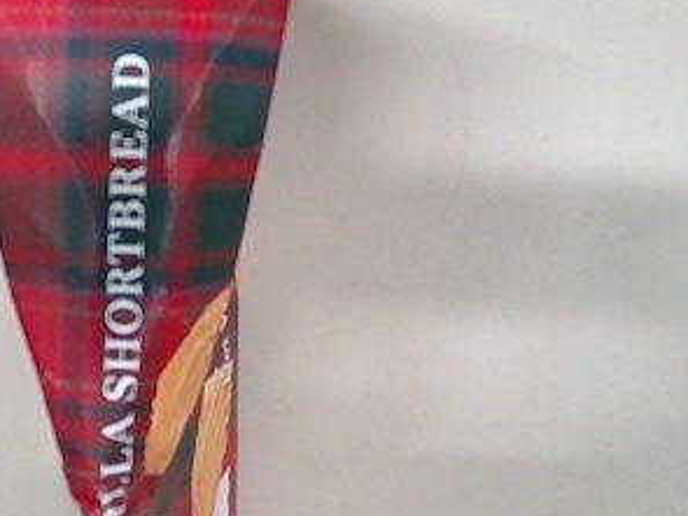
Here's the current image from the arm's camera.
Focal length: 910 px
Input: How far from the camera would you say the point at (416, 421) is?
[a] 124 millimeters [b] 67 millimeters [c] 36 millimeters [d] 231 millimeters
Output: [d] 231 millimeters
Input: what depth is the point at (360, 272) at
[a] 626 millimeters [b] 221 millimeters [c] 372 millimeters
Output: [b] 221 millimeters
Input: For this image, determine the depth of the point at (66, 106).
[a] 97 millimeters [b] 52 millimeters
Output: [a] 97 millimeters
Input: What's farther from the viewpoint: the point at (518, 8) or the point at (257, 19)?
[a] the point at (518, 8) [b] the point at (257, 19)
Output: [a] the point at (518, 8)
Input: Which object has the greater depth, the point at (199, 113) or the point at (453, 442)?
[a] the point at (199, 113) [b] the point at (453, 442)
Output: [b] the point at (453, 442)
